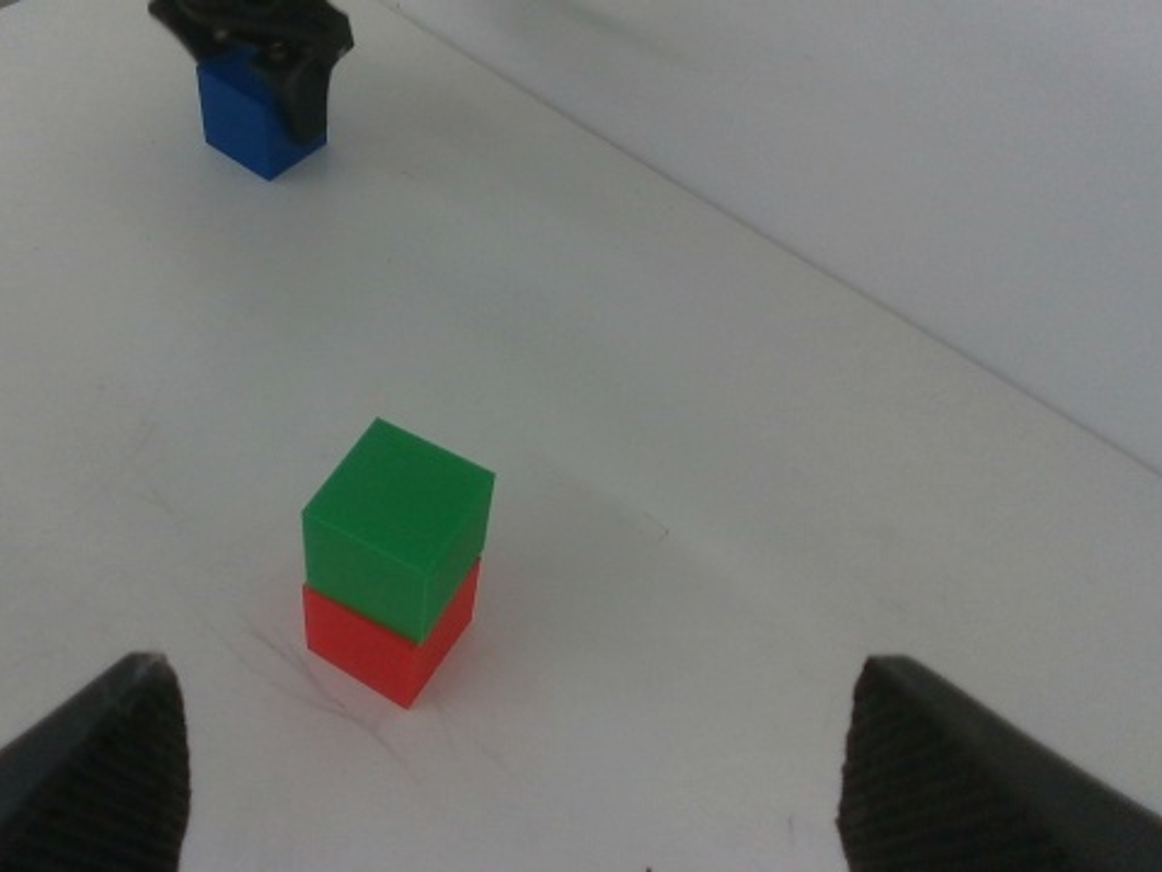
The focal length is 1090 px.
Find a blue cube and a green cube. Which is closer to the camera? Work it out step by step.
Blue cube: pixel (240, 112), depth ~ 60.4 cm
Green cube: pixel (398, 509), depth ~ 38.2 cm
Comparison: 38.2 < 60.4
Closer: green cube
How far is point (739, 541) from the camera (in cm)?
51.0
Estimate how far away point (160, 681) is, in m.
0.10
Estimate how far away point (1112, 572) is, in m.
0.52
